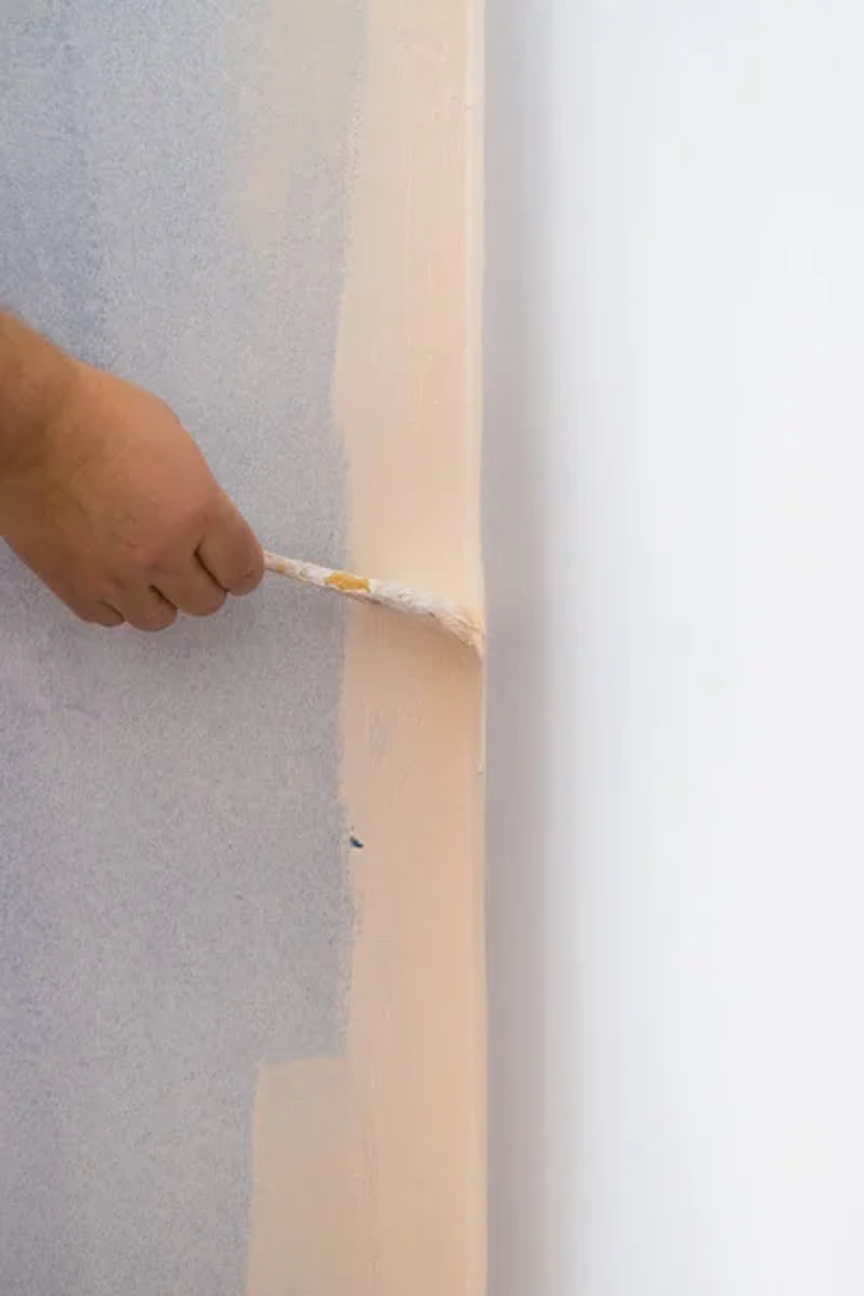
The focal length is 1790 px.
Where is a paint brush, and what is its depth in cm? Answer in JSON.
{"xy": [385, 597], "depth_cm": 89.2}
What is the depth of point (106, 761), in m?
0.898
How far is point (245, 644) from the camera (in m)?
0.911
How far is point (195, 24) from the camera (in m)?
0.932
